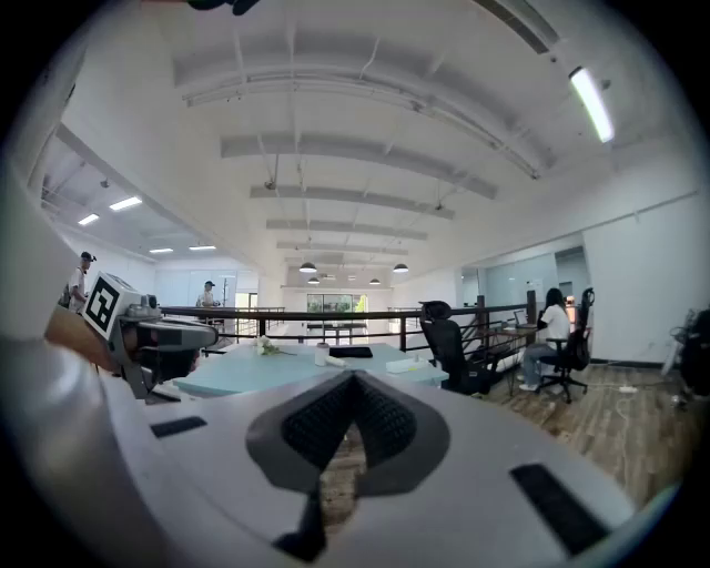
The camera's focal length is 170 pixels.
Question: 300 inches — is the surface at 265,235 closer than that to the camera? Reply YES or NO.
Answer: YES

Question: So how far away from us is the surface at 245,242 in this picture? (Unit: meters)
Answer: About 4.102 meters.

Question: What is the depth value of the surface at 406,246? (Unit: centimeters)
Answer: The camera is 640.6 centimeters from the surface at 406,246.

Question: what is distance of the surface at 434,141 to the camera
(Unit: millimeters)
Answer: Estimated at 2111 millimeters.

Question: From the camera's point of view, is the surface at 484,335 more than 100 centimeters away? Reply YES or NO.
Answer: YES

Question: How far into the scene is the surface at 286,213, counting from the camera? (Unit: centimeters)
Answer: Close to 442.9 centimeters.

